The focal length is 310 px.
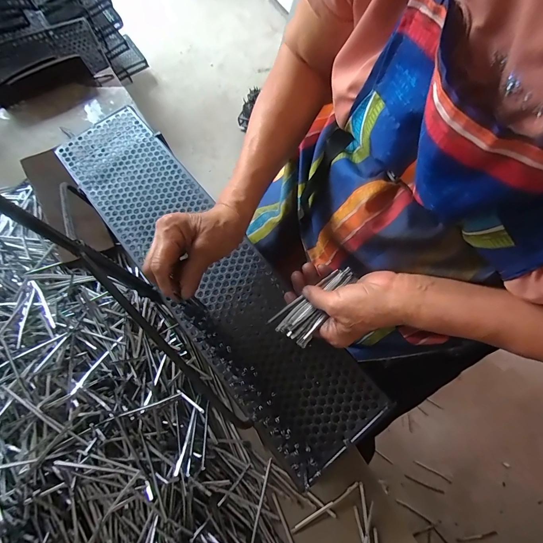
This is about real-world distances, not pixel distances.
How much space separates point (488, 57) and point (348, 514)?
49.3 cm

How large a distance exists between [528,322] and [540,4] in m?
0.228

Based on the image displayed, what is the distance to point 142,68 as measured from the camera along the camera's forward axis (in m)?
1.312

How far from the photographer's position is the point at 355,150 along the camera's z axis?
1.164 ft

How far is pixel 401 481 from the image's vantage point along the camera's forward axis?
32.88 inches

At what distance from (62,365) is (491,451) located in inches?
40.83

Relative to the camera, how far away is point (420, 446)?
838mm

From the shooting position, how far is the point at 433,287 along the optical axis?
297mm

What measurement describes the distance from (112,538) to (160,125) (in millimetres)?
1273

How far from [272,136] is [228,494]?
44.3 cm

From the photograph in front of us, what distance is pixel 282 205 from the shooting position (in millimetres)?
486

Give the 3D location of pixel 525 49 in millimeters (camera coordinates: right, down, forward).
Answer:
(133, -116, 162)

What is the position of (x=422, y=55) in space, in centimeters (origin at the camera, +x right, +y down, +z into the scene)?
(10.1, -14.4, 20.6)

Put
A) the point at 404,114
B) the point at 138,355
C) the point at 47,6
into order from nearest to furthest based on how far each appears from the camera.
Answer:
1. the point at 404,114
2. the point at 138,355
3. the point at 47,6

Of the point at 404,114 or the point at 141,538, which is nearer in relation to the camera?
the point at 404,114

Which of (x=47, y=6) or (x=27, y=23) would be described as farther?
(x=47, y=6)

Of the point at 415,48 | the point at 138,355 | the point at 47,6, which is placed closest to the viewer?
the point at 415,48

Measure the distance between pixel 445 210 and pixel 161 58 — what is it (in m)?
1.593

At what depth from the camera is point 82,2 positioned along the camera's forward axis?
101.4cm

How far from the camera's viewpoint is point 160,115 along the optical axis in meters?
1.258

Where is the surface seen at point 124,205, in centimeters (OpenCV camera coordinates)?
(-22.2, -10.0, 46.5)

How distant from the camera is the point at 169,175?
0.477 metres
